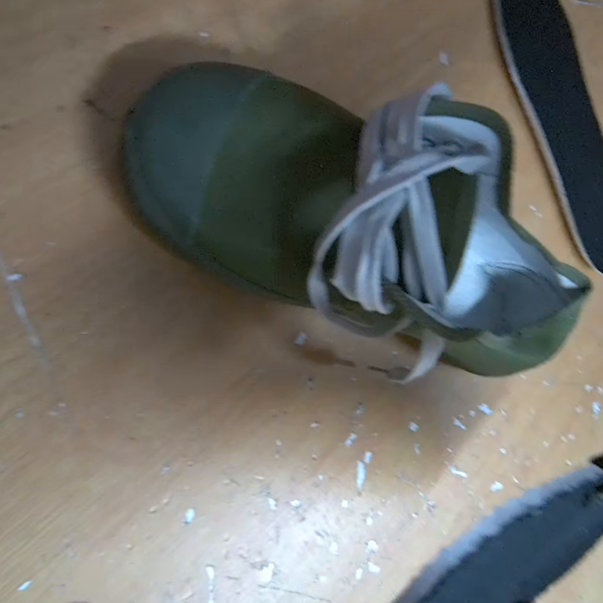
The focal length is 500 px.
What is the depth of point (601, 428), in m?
0.398
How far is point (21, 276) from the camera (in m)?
0.221
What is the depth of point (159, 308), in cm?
24.8
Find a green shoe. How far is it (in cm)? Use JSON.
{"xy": [347, 217], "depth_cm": 20.3}
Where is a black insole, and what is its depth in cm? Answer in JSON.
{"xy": [536, 36], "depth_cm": 37.8}
